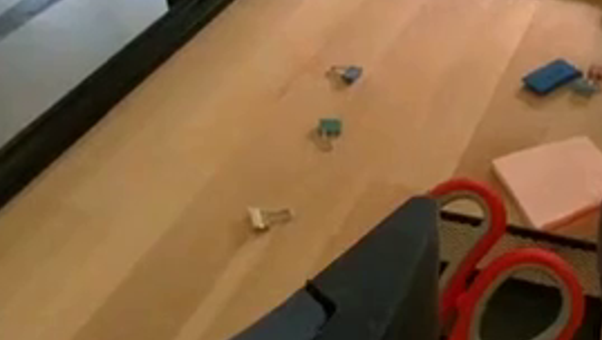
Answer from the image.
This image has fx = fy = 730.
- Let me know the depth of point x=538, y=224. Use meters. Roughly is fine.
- 0.43 m.
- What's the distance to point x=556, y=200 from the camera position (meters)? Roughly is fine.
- That's 0.44 m.
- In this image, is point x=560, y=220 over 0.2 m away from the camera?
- yes
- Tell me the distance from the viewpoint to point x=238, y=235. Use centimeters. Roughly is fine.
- Roughly 45 cm from the viewpoint.
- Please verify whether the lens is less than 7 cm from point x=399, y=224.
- no
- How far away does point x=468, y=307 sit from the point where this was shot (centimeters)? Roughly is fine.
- About 26 cm from the camera.
